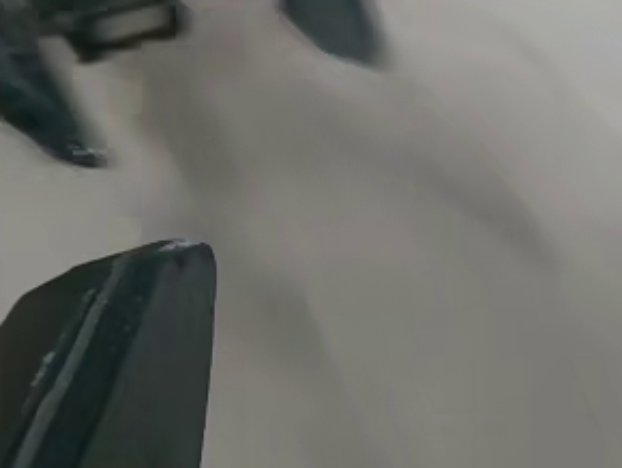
Prompt: distance from camera to the surface at column 5, row 104? Measure in cm.
Response: 20.3 cm

Prompt: What's the depth of the surface at column 46, row 123 in this frame? Measure in cm.
Response: 19.9 cm

Prompt: delta depth the surface at column 61, row 144 vs the surface at column 91, row 466? Measure in cm.
Response: 13.5 cm

Prompt: In this image, which is closer: the surface at column 136, row 318 or the surface at column 387, row 250?
Response: The surface at column 136, row 318

Prompt: Can you tell how far the surface at column 189, row 402 is from the camera? Measure in cm.
Response: 9.0 cm

